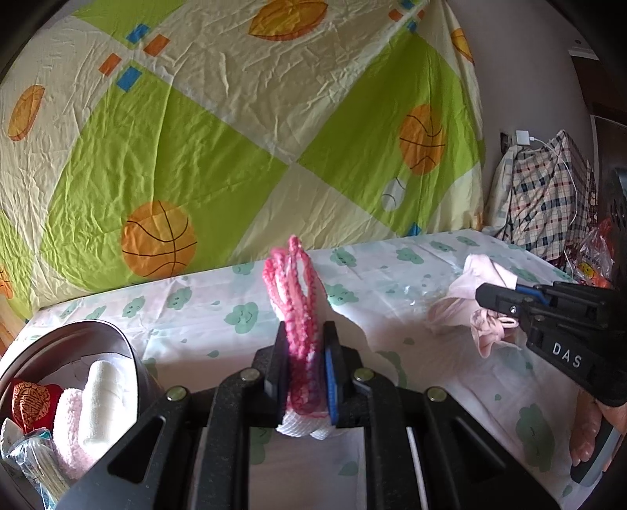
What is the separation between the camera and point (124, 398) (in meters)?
0.130

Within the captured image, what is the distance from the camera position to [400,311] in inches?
10.63

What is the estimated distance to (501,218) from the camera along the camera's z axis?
50.7 centimetres

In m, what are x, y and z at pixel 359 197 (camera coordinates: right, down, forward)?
(0.104, -0.138, 0.446)

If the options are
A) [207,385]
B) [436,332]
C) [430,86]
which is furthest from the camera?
[430,86]

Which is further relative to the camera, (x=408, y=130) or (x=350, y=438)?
(x=408, y=130)

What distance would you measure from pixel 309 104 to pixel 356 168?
0.151 meters

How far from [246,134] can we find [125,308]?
0.347 metres

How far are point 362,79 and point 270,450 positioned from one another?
522mm

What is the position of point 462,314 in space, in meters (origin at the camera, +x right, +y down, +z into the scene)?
(0.131, 0.039, 0.168)

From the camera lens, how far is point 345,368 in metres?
0.081

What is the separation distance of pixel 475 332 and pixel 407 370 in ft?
0.233

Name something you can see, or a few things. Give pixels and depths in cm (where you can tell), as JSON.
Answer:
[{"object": "pink cloth", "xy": [465, 306], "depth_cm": 16.5}, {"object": "round metal tin", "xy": [129, 354]}, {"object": "plaid bag", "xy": [548, 204]}]

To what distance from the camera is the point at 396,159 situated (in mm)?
423

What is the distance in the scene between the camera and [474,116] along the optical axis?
0.387 metres

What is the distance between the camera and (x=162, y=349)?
0.236m

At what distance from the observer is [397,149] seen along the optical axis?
0.415 meters

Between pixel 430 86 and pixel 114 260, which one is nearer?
pixel 114 260
